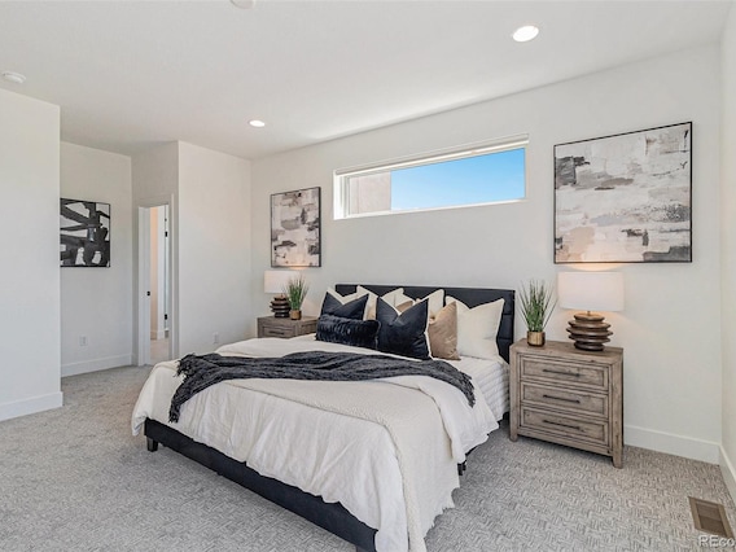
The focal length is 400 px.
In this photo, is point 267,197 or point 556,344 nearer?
point 556,344

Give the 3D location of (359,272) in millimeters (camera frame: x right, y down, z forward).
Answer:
(-93, -36, 4457)

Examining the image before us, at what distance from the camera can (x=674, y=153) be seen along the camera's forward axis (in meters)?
2.74

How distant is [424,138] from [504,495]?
10.2 feet

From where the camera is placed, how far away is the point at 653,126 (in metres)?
2.83

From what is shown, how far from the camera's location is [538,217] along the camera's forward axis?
3.30 metres

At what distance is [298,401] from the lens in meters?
2.03

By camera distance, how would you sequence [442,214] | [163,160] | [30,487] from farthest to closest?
[163,160]
[442,214]
[30,487]

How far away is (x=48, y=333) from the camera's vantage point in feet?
12.2

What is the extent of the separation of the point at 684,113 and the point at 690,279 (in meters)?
1.13

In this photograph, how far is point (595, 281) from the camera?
2660mm

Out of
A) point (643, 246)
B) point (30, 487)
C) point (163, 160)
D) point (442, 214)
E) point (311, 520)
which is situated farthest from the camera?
point (163, 160)

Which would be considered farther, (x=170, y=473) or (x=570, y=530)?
(x=170, y=473)

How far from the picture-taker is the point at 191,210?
4.83m

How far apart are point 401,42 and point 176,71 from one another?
1701 mm

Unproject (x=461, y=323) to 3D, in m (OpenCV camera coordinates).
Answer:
(0.76, 0.38, 3.26)

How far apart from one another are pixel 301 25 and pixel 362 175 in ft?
7.12

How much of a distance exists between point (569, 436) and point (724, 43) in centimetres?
266

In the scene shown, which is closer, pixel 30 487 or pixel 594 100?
pixel 30 487

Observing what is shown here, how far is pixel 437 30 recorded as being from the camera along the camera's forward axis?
2.51m

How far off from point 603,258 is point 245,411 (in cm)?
268

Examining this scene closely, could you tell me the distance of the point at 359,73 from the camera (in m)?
3.05

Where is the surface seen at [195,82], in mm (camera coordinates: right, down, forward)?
(-1375, -1540, 3199)
